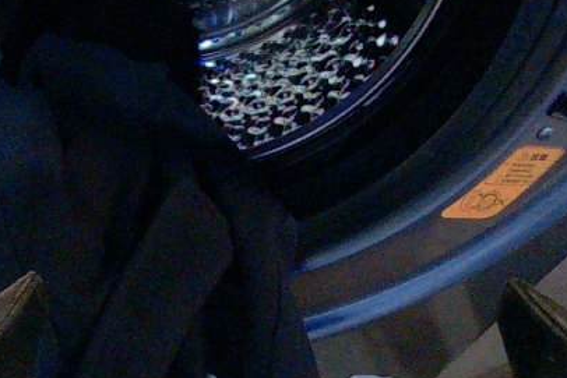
Moving the clothes at (x=120, y=268) away from the photo's centre by pushing: which side is the pusher on, left or right?
Answer:
right
Should a person facing the camera turn left to look at the clothes at (x=120, y=268)?
Answer:
no
